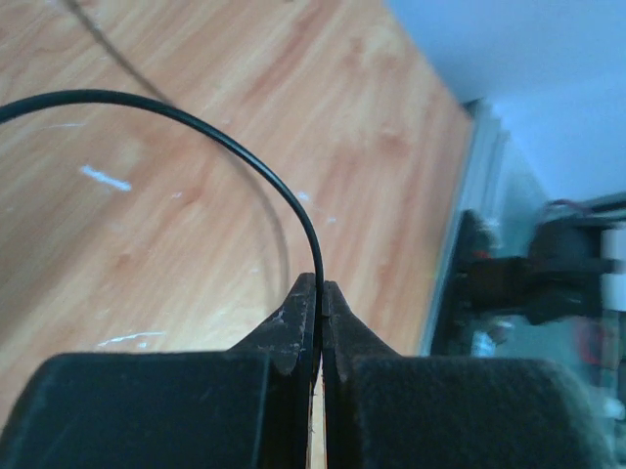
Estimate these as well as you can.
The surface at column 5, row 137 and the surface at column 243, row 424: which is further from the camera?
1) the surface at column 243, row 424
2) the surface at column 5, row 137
2
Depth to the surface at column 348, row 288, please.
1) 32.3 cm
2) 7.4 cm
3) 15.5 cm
1
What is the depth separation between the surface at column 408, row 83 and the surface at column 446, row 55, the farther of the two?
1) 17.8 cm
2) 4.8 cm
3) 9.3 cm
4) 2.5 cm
3
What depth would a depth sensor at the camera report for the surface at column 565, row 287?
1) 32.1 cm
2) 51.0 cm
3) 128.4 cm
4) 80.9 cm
1
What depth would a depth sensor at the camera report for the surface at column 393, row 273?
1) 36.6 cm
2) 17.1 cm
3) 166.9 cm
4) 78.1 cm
1
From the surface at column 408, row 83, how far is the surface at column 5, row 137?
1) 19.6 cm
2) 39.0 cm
2
